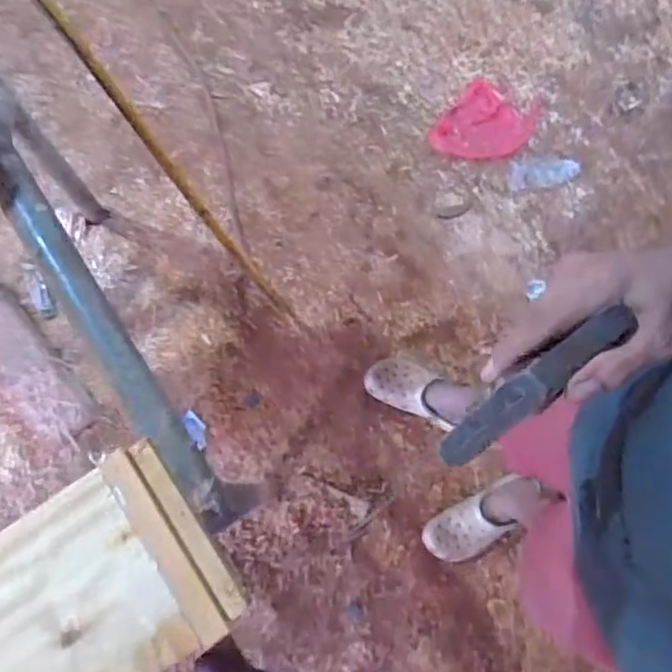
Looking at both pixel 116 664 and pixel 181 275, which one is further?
pixel 181 275

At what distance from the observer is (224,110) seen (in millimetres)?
1576

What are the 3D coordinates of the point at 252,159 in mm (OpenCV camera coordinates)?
(-214, -452, 1513)

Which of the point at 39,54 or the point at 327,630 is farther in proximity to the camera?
the point at 39,54

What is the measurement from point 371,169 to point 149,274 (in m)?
0.63

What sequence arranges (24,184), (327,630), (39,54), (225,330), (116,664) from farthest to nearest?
(39,54), (225,330), (327,630), (24,184), (116,664)

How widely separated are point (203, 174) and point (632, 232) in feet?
3.61

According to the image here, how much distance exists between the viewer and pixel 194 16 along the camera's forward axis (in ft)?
5.42

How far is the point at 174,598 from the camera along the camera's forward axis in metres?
0.43

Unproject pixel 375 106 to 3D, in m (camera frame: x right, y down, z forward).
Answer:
(0.108, -0.623, 1.598)

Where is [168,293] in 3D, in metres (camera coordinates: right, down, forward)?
(-0.409, -0.105, 1.437)

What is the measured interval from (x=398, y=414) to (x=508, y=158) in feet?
2.45

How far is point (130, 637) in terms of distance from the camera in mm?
422

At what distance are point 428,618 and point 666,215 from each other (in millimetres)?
1129

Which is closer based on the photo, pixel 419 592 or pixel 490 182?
pixel 419 592

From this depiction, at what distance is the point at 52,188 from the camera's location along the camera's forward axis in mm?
1431

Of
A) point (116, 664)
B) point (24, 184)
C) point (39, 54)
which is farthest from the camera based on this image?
point (39, 54)

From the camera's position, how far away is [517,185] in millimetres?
1534

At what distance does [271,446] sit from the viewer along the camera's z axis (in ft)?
4.40

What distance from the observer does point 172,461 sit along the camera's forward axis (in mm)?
580

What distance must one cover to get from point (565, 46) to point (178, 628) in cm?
171.4

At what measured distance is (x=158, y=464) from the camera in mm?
458

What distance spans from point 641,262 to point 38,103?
1647 millimetres
